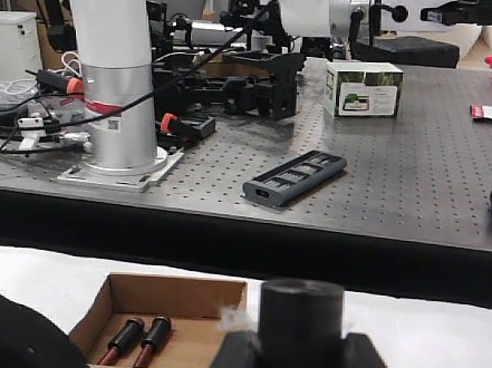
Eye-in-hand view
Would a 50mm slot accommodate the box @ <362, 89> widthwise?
No
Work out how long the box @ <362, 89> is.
162mm
